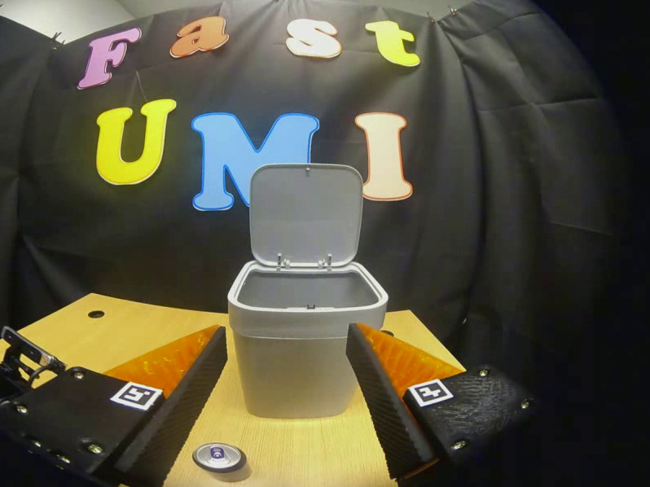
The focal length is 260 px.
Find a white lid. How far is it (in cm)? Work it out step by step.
Location: (306, 195)
Endpoints: (250, 214), (361, 214)
Apparent span = 361 - 250 = 111 px
Actual span ≈ 19.3 cm
Depth = focal length × actual span / apparent span = 260 × 19.3 / 111 = 45.2 cm
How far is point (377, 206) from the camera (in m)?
0.70
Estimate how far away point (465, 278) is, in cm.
70.0
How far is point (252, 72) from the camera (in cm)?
64.9
